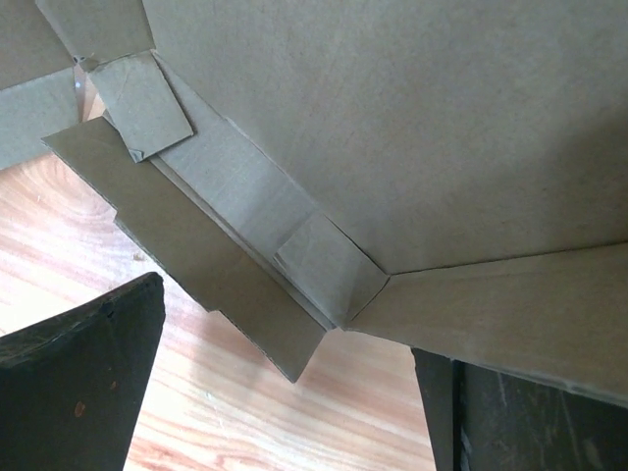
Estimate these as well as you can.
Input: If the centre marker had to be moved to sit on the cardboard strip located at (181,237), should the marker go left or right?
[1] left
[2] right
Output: 1
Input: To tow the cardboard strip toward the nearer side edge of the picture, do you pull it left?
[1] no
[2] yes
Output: 2
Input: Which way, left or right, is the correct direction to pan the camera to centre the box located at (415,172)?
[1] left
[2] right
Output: 2
